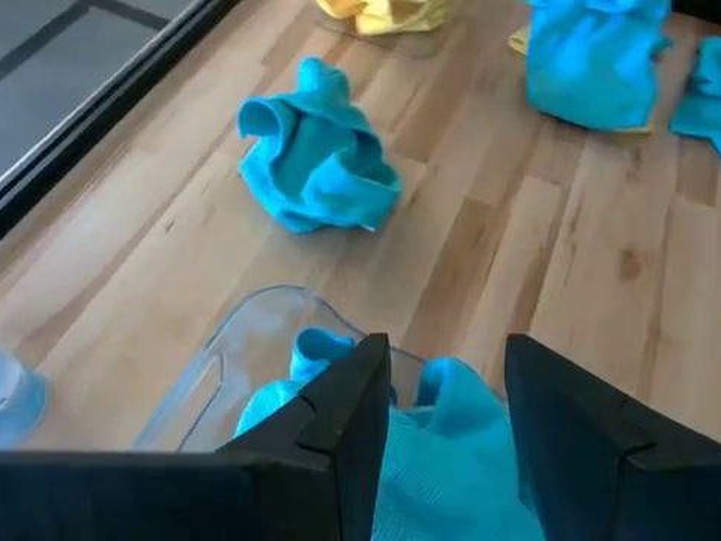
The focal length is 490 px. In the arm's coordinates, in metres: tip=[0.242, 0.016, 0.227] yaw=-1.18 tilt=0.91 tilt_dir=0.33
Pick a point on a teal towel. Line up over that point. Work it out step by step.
Teal towel: pixel (317, 173)
Going straight down, the gripper lands at: (415, 456)
Error right in the image: about -0.066 m
Error up in the image: about 0.210 m
Image right, in the arm's axes = (cos(yaw), sin(yaw)) = (cos(-1.18), sin(-1.18)) = (0.381, -0.925)
Image up, in the arm's axes = (-sin(yaw), cos(yaw)) = (0.925, 0.381)
Move = error right * image right + error up * image up = -0.066 * (0.381, -0.925) + 0.210 * (0.925, 0.381) = (0.169, 0.141) m
New position = tip + move = (0.242, 0.016) + (0.169, 0.141) = (0.411, 0.157) m
Length of the move = sqrt(0.169^2 + 0.141^2) = 0.220 m
Lined up before moving (within 0.02 m)? 0.220 >= 0.02, so no
